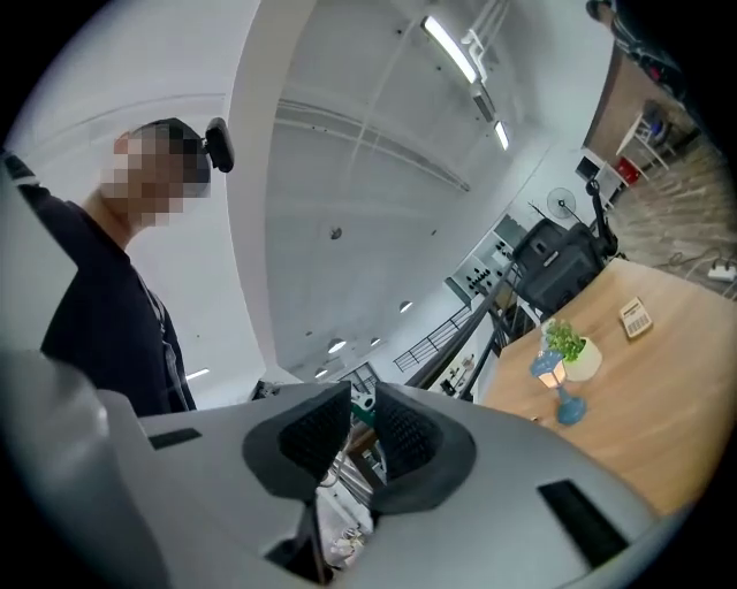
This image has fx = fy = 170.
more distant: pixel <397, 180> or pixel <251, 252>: Pixel <397, 180>.
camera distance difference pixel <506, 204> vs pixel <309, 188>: 1.42m.
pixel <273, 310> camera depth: 3.56m.
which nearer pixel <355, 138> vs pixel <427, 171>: Pixel <355, 138>.
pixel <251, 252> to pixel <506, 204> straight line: 5.78m.
